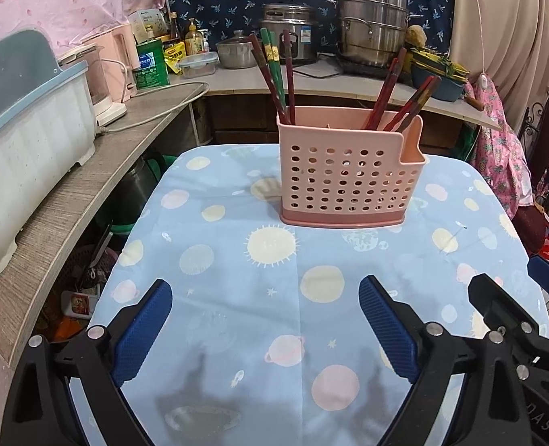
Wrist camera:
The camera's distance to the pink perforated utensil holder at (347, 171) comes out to 27.3 centimetres.
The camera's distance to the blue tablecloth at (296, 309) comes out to 25.7 centimetres.
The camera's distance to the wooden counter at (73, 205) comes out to 28.5 centimetres.
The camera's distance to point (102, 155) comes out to 37.6 centimetres.
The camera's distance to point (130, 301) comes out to 25.9 centimetres.
